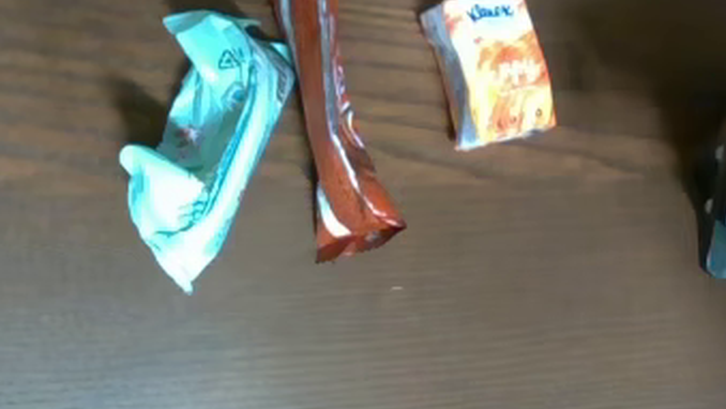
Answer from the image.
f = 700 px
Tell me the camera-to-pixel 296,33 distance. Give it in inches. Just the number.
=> 13
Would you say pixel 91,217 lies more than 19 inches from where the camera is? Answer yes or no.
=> No.
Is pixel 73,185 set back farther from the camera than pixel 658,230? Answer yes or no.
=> No.
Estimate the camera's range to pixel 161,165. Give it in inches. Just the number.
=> 11
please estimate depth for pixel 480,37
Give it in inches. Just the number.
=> 14
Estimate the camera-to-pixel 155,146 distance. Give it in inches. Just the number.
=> 12
